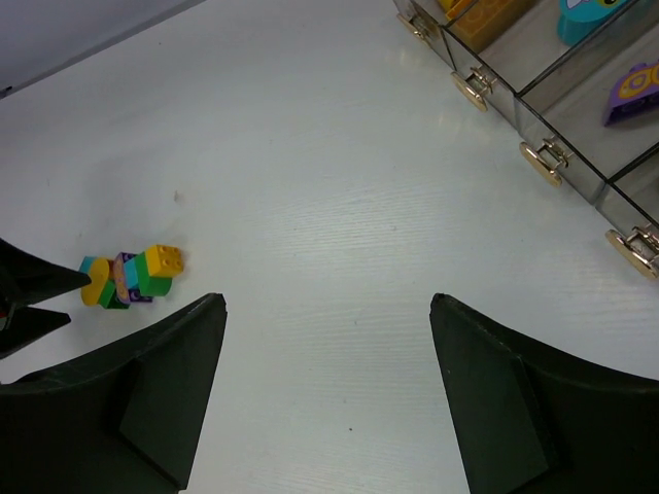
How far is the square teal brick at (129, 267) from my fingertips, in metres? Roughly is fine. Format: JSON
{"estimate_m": 0.39}
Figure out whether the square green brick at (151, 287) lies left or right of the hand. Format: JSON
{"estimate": "left"}
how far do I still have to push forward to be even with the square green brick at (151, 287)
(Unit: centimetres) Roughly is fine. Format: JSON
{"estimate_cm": 18}
